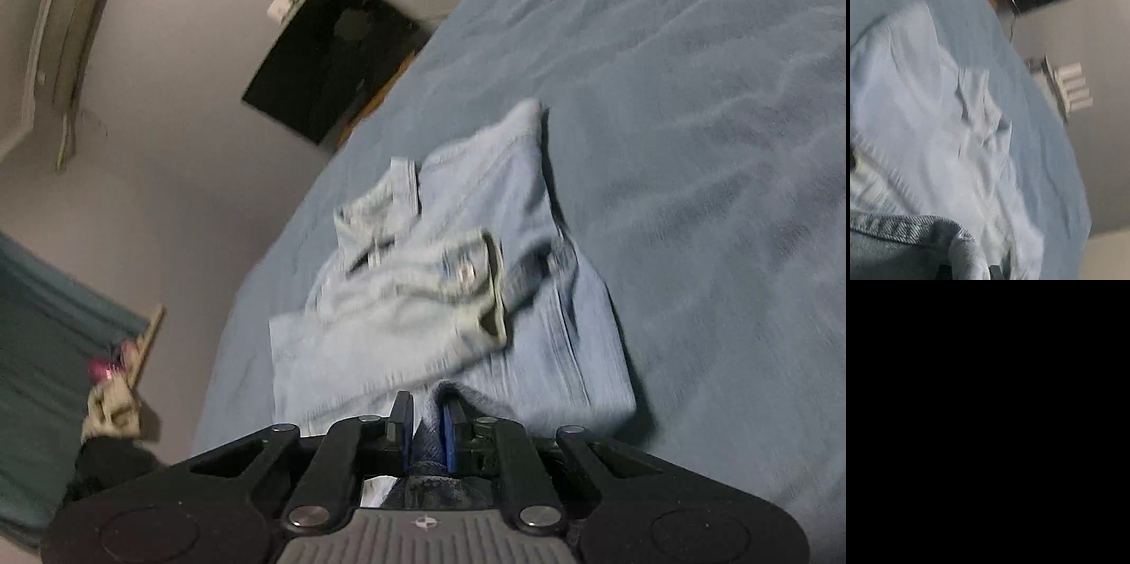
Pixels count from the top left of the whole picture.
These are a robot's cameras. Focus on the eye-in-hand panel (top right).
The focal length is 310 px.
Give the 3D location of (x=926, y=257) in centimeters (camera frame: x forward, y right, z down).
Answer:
(13.8, -3.0, 5.5)

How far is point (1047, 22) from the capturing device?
1.697 meters

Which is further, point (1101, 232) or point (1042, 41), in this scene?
point (1101, 232)

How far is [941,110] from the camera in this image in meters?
0.424

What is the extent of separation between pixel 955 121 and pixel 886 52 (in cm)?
16.2

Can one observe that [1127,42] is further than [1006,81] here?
Yes

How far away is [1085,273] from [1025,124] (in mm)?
2231

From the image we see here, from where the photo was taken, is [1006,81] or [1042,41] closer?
[1006,81]

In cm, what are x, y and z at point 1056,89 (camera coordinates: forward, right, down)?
(188.5, 40.8, -32.0)

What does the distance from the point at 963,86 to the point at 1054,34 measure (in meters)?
1.397

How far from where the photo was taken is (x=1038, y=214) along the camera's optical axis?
73.4cm

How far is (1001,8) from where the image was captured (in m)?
1.646

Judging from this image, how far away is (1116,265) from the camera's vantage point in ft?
8.010

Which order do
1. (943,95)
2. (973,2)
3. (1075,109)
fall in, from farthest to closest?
1. (1075,109)
2. (973,2)
3. (943,95)

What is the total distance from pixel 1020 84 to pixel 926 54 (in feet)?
1.748

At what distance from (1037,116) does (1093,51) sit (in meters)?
1.053

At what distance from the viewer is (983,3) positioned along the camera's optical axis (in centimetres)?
81.0

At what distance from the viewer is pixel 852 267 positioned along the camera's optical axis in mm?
138

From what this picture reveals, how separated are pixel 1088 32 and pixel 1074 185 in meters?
1.073

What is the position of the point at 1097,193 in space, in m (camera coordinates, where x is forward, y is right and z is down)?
(2.419, 0.881, 0.407)

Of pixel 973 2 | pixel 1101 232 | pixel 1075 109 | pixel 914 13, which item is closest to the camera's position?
pixel 914 13

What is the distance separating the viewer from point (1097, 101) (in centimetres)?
195.5

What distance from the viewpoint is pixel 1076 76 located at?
1.877 metres
